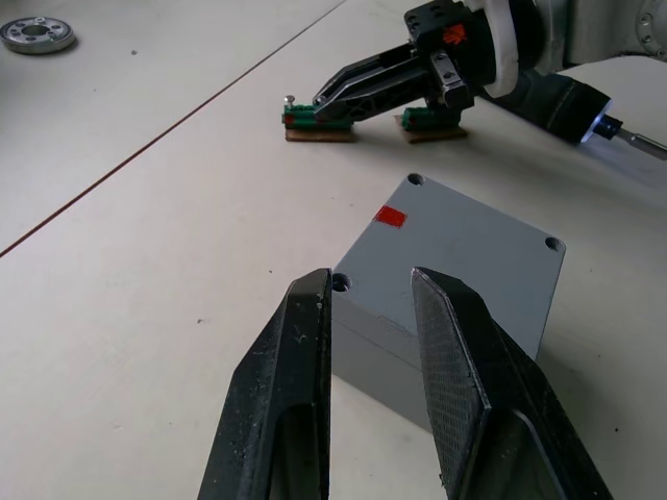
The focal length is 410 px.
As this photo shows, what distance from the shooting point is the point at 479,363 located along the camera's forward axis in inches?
2.53

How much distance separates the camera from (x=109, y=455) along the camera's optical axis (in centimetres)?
15.1

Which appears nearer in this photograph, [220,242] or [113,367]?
[113,367]

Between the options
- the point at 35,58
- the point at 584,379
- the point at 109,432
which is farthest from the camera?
the point at 35,58

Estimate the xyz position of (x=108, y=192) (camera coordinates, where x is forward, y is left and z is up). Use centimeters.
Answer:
(23.2, 12.8, 3.3)

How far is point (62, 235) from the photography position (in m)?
0.209

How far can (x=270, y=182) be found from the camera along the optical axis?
25.2 centimetres

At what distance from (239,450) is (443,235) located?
4.97 inches

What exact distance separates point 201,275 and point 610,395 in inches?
7.99

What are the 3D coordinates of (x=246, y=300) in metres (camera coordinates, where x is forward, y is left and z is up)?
(0.198, 0.042, -0.025)

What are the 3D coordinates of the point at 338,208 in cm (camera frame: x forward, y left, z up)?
(24.4, -0.3, 2.4)

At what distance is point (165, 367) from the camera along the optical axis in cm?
17.4

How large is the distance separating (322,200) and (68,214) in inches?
5.49

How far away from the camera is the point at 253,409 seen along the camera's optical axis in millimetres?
59

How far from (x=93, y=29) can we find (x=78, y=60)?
0.172 ft

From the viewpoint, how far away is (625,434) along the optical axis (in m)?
0.178

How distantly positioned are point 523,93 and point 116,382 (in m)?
0.336

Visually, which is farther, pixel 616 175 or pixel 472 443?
pixel 616 175

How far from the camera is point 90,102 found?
0.919ft

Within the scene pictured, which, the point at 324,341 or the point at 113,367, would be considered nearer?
the point at 324,341

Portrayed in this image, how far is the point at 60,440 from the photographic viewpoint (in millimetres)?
152

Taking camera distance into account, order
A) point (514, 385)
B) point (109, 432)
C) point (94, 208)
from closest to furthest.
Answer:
point (514, 385), point (109, 432), point (94, 208)

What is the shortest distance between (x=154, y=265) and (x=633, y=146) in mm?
370
